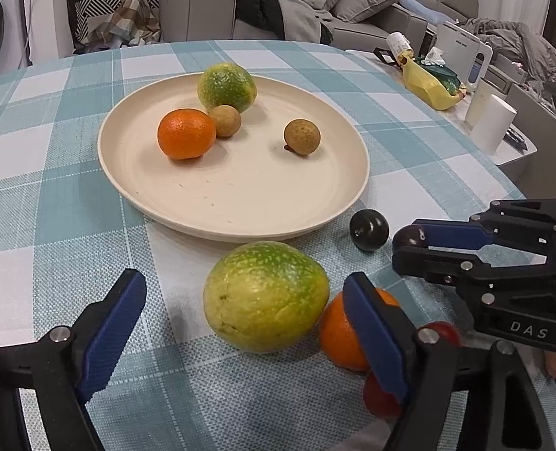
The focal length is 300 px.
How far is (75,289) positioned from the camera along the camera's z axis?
13.9 cm

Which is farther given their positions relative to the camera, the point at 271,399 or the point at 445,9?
the point at 445,9

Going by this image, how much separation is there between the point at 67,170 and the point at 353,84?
0.396 meters

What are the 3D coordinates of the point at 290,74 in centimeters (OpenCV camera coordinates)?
(2.2, -21.1, 38.3)

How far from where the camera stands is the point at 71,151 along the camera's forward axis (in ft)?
0.672

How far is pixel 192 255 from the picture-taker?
0.570 feet

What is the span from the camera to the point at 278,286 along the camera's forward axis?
116 millimetres

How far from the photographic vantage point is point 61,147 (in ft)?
0.676

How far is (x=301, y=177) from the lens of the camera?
234 millimetres

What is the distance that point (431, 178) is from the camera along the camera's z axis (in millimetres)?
282

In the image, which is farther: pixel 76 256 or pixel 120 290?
pixel 76 256

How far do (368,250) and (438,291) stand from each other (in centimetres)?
6.4

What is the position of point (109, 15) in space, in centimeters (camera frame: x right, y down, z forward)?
(-95.6, -121.0, 121.1)

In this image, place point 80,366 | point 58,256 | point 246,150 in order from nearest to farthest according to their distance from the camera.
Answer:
point 80,366 → point 58,256 → point 246,150

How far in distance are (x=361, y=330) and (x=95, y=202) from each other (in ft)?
0.600

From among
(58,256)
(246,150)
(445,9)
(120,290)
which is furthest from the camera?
(445,9)

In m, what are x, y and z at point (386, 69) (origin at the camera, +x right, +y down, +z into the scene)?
(0.369, -0.496, 0.838)

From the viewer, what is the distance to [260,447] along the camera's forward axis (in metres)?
0.112

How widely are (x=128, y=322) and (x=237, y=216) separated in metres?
0.114

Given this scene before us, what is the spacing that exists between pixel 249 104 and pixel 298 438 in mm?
259

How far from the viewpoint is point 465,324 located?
175 mm

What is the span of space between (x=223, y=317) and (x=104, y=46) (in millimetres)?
1790

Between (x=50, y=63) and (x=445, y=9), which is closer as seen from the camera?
(x=50, y=63)
